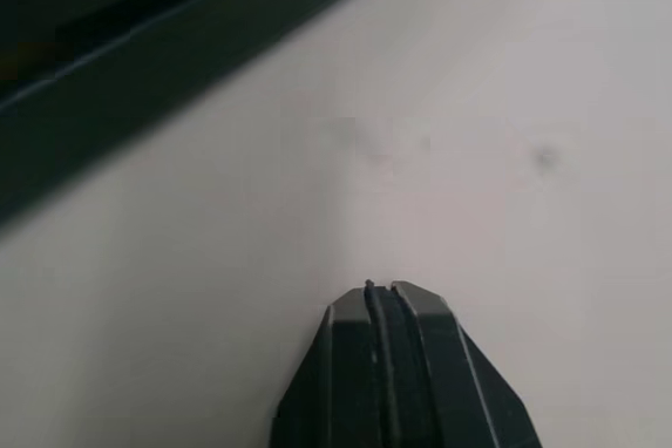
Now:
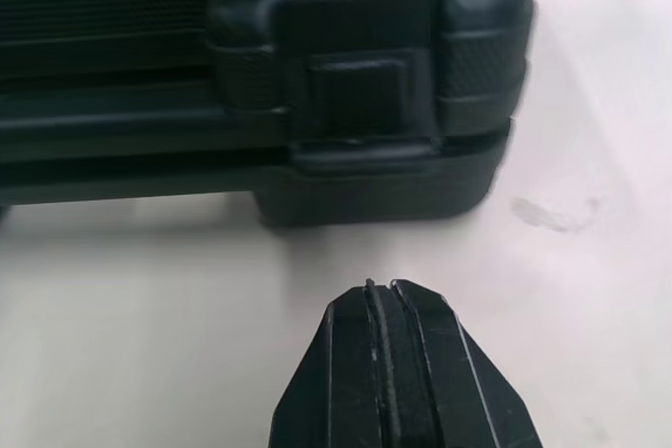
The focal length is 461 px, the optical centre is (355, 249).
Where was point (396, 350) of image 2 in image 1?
on the gripper
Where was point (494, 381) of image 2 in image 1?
on the gripper
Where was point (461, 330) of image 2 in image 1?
on the gripper
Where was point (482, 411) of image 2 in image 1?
on the gripper
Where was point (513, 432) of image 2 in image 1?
on the gripper
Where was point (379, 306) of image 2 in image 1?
on the gripper
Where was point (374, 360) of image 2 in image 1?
on the gripper
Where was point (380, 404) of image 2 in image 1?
on the gripper
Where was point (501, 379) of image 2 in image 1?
on the gripper
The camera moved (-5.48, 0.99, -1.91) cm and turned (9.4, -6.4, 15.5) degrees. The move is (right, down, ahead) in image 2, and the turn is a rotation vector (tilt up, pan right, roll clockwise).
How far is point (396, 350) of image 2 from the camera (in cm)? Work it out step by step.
In image 1: it moves with the camera, so can't triangulate
Estimated depth ≈ 6.7 cm
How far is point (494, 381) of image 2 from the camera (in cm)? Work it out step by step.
In image 1: it moves with the camera, so can't triangulate
Estimated depth ≈ 6.5 cm
